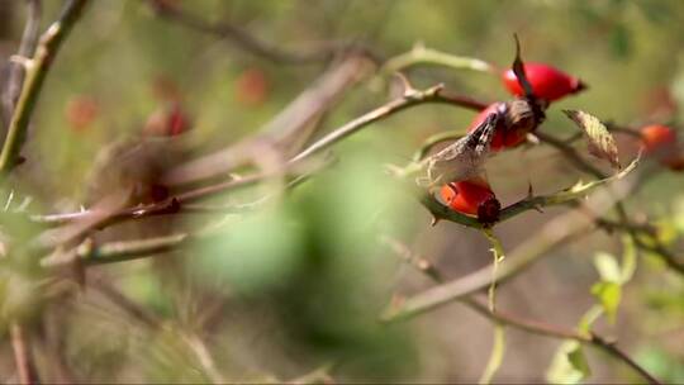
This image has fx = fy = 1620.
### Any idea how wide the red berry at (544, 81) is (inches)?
I'd put it at 0.3 inches.

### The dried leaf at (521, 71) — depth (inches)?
Approximately 14.4 inches.

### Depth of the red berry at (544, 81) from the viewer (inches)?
Close to 15.6 inches.

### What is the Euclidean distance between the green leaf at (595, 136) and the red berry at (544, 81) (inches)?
Around 2.7 inches.

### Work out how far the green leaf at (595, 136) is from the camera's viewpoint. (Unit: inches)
Depth: 13.0 inches.

